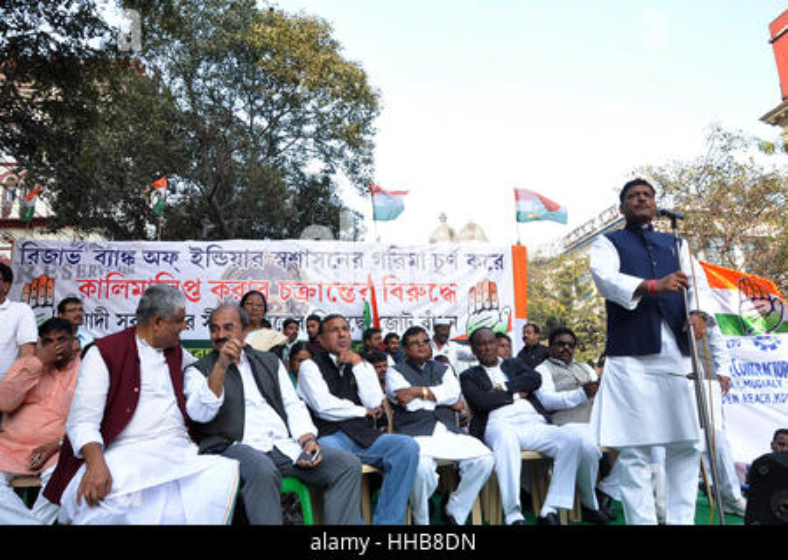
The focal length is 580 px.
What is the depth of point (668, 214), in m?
3.01
